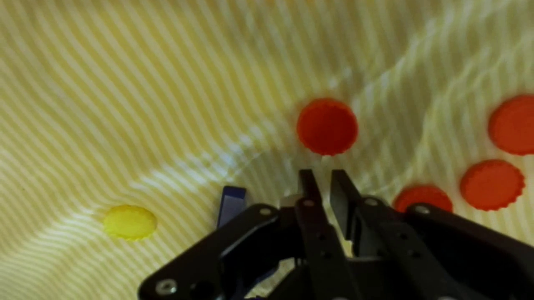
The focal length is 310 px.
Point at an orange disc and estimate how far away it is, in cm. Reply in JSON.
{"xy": [327, 126], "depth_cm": 16.1}
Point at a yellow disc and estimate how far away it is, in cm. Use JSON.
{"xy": [130, 221], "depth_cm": 20.1}
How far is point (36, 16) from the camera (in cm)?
14.7
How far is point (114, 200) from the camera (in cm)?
19.1
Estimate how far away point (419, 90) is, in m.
0.158
